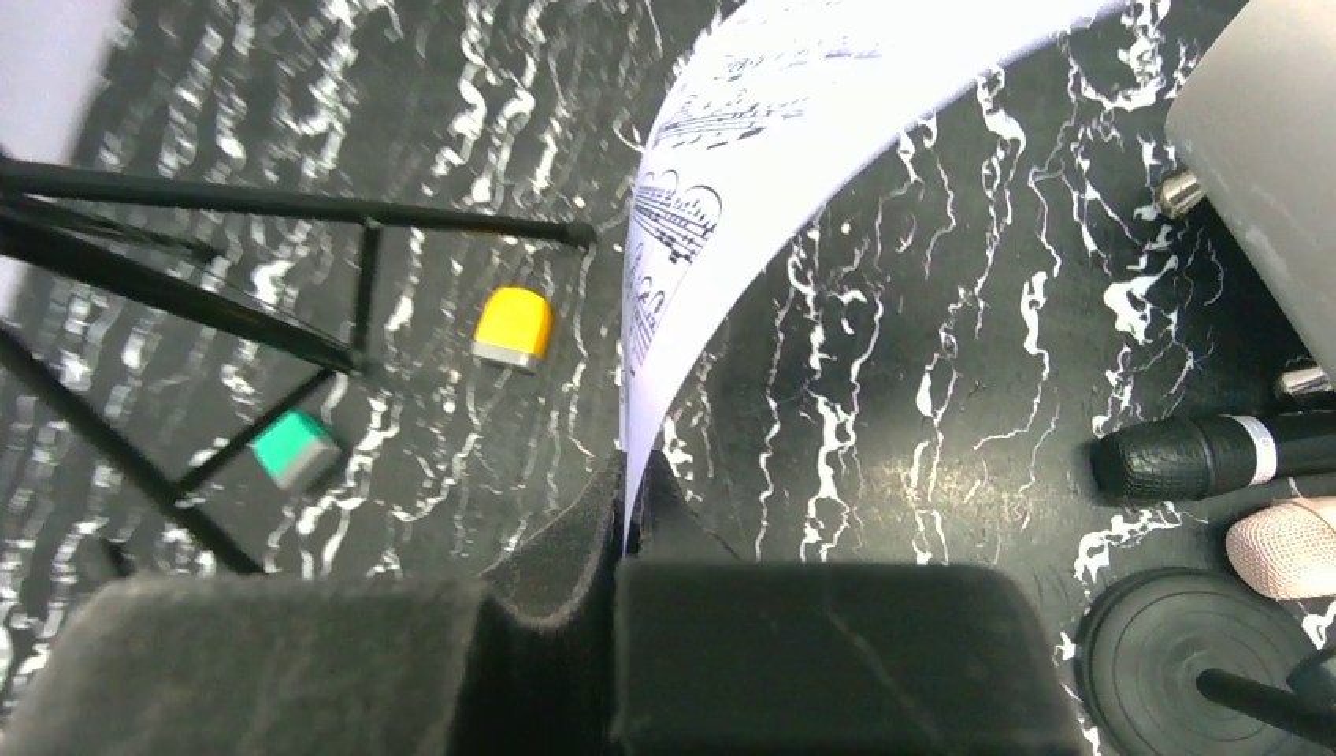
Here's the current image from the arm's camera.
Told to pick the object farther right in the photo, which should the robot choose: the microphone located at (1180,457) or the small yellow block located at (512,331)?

The microphone

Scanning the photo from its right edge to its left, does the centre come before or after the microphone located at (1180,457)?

After

